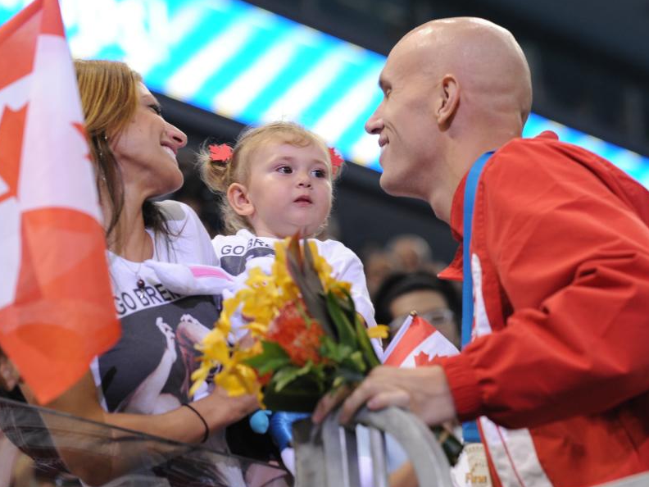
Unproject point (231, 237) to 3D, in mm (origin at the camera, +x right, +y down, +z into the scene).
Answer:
(-247, -16, 6953)

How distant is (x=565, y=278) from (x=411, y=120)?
1.69 meters

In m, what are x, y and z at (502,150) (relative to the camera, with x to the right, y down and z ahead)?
(0.35, -0.18, 5.11)

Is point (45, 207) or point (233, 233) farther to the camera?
point (233, 233)

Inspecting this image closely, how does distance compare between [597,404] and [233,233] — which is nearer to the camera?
[597,404]

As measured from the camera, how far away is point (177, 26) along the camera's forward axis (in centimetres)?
1576

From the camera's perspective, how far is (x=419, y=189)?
6.25m

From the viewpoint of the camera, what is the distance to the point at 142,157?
20.3 feet

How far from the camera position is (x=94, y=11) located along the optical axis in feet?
47.6

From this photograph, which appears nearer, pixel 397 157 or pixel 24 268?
pixel 24 268

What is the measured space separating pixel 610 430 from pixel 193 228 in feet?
6.60

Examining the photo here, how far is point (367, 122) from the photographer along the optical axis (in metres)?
6.51

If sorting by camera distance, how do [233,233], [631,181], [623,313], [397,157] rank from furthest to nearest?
[233,233]
[397,157]
[631,181]
[623,313]

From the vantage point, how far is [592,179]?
487cm

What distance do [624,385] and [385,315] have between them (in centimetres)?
653

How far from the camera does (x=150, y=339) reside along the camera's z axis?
5655mm

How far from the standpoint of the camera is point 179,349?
569 centimetres

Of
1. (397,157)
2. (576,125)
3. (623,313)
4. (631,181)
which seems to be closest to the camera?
(623,313)

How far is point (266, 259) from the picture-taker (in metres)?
6.40

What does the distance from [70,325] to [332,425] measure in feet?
1.56

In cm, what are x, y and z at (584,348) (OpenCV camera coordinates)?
(43, 17, 431)

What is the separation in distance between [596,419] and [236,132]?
11511 mm

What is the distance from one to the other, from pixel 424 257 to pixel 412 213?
5.88 metres
